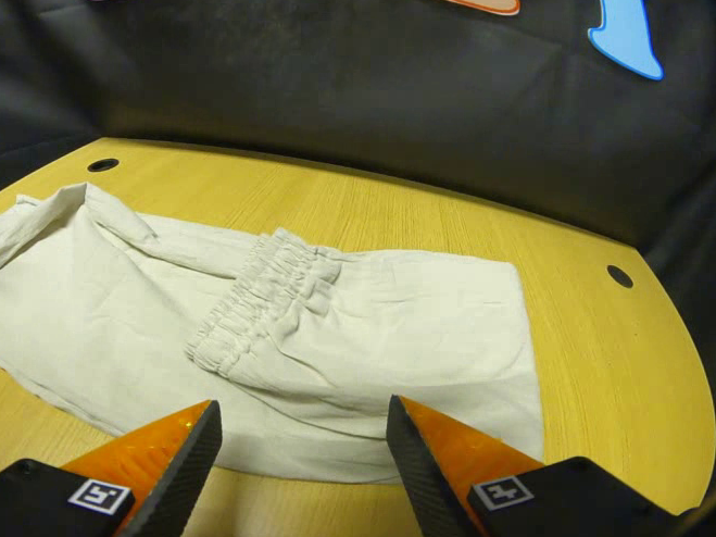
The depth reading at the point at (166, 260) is 30.5 cm.
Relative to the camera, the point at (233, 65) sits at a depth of 41.5 cm.
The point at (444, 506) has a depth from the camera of 7.3 cm.
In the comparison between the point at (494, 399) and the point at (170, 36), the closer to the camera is the point at (494, 399).
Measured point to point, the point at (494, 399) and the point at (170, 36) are 65.4 cm apart.
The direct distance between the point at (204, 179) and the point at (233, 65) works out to 21.1 cm.
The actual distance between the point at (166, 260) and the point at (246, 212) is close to 14.9 cm.
